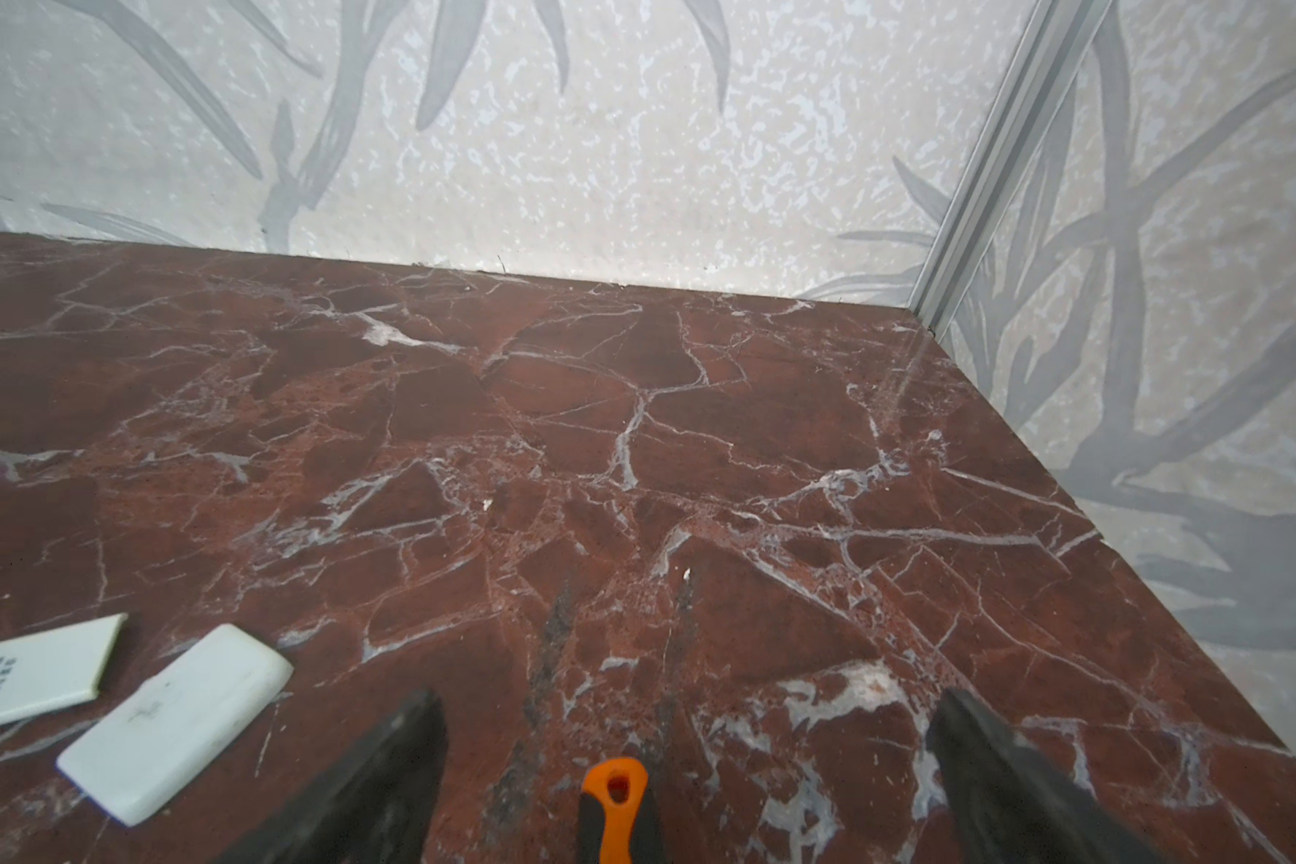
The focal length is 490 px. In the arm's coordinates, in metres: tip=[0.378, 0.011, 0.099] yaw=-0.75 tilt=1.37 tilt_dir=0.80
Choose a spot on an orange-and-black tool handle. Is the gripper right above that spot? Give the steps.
Orange-and-black tool handle: at (616, 800)
Spot straight below the gripper: (648, 835)
Error right in the image ≈ -0.010 m
Error up in the image ≈ 0.009 m
Image right, in the arm's axes = (cos(yaw), sin(yaw)) = (cos(-0.75), sin(-0.75)) = (0.732, -0.682)
Image up, in the arm's axes = (-sin(yaw), cos(yaw)) = (0.682, 0.732)
Move = error right × image right + error up × image up = -0.010 × (0.732, -0.682) + 0.009 × (0.682, 0.732) = (-0.001, 0.013) m
Target = tip + move = (0.378, 0.011) + (-0.001, 0.013) = (0.377, 0.024) m
Distance to move = √((-0.001)² + 0.013²) = 0.013 m
Lined up (within 0.02 m)? 0.013 < 0.02, so yes
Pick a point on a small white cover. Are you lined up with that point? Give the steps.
Small white cover: at (177, 720)
Spot straight below the gripper: (648, 835)
Error right in the image ≈ -0.150 m
Error up in the image ≈ 0.027 m
Image right, in the arm's axes = (cos(yaw), sin(yaw)) = (cos(-0.75), sin(-0.75)) = (0.732, -0.682)
Image up, in the arm's axes = (-sin(yaw), cos(yaw)) = (0.682, 0.732)
Move = error right × image right + error up × image up = -0.150 × (0.732, -0.682) + 0.027 × (0.682, 0.732) = (-0.091, 0.122) m
Target = tip + move = (0.378, 0.011) + (-0.091, 0.122) = (0.287, 0.133) m
Distance to move = √((-0.091)² + 0.122²) = 0.152 m
Lined up (within 0.02 m)? 0.152 ≥ 0.02, so no
